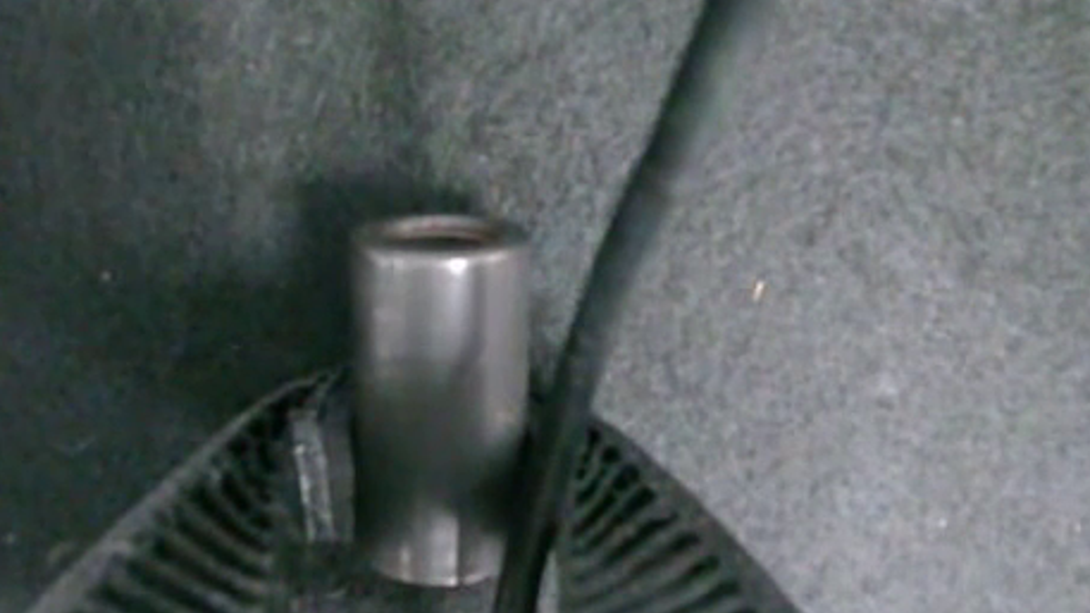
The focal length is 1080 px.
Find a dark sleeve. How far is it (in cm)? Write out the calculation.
Location: (435, 385)
Opposite edges: (440, 215), (440, 585)
Apparent span = 585 - 215 = 370 px
Actual span ~ 3.8 cm
Distance = focal length * actual span / apparent span = 1080 * 3.8 / 370 = 11.1 cm
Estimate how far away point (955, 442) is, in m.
0.124
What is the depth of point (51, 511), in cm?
12.5
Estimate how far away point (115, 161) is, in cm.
12.1
